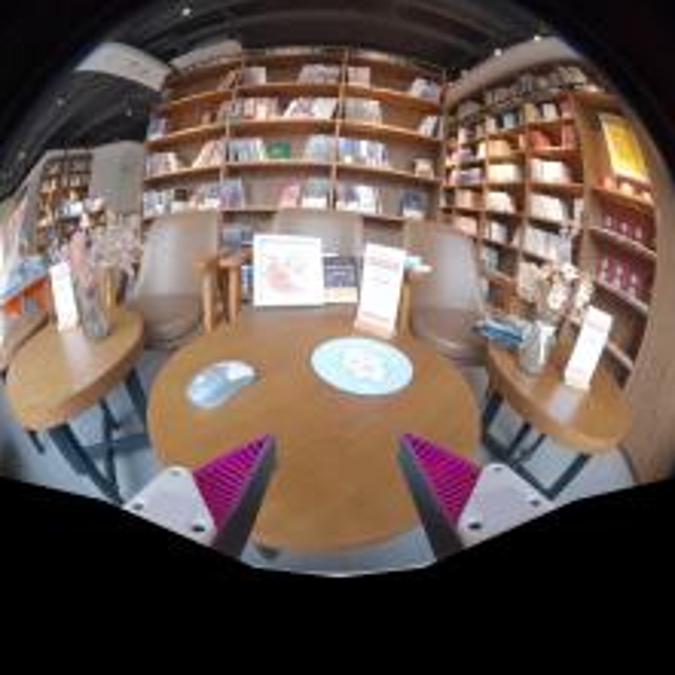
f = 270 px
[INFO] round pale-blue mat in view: yep
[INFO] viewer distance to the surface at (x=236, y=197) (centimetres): 177
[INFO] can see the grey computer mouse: yep
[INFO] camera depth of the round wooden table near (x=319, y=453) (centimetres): 32
